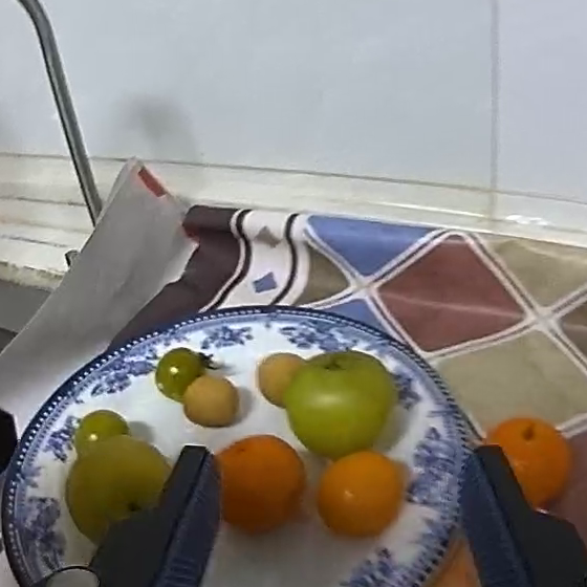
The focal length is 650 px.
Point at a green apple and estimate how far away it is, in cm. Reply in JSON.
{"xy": [340, 400], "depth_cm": 27.1}
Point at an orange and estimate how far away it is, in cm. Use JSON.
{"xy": [538, 453], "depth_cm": 24.9}
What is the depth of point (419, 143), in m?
0.373
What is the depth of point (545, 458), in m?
0.248
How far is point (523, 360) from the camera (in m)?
0.340
